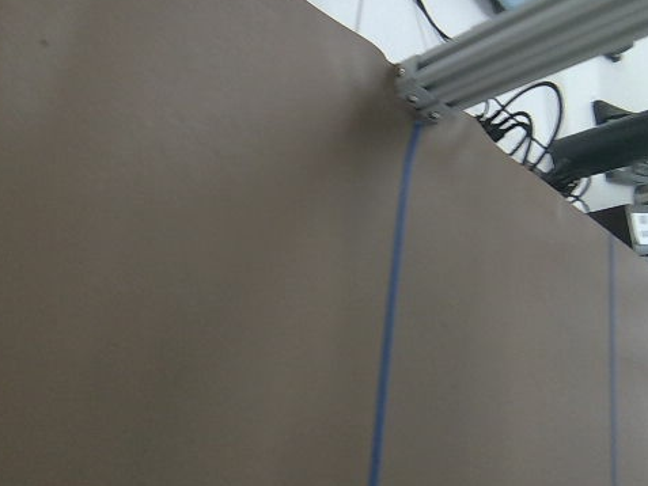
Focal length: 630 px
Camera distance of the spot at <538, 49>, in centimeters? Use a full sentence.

The camera is separated from the spot at <538, 49> by 48.4 centimeters.

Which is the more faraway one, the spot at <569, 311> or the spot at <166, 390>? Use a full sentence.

Out of the spot at <569, 311> and the spot at <166, 390>, the one further from the camera is the spot at <569, 311>.

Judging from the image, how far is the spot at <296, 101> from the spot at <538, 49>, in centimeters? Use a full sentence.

The 3D distance between the spot at <296, 101> and the spot at <538, 49> comes to 18.9 centimeters.

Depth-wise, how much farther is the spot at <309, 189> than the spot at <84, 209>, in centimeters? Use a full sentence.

The distance from the camera to the spot at <309, 189> minus the distance to the spot at <84, 209> comes out to 12.1 centimeters.

